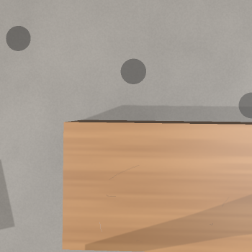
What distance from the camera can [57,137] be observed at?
16.0 cm

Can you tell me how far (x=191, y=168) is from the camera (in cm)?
12.3

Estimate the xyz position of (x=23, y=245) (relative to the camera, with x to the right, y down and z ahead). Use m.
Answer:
(-0.045, 0.052, 0.163)

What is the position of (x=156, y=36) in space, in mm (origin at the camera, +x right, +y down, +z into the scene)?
(13, -38, 156)

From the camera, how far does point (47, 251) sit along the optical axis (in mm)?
162

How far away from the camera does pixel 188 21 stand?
154 millimetres

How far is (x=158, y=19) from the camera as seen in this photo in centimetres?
15.5

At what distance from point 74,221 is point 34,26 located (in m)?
0.09

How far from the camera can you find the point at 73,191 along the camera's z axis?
126 millimetres

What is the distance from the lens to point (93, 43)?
0.517ft

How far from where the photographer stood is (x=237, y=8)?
153mm

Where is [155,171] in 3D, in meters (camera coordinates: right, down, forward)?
(0.010, 0.015, 0.123)

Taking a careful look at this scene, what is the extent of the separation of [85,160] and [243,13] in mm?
91

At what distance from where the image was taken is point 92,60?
0.518 ft
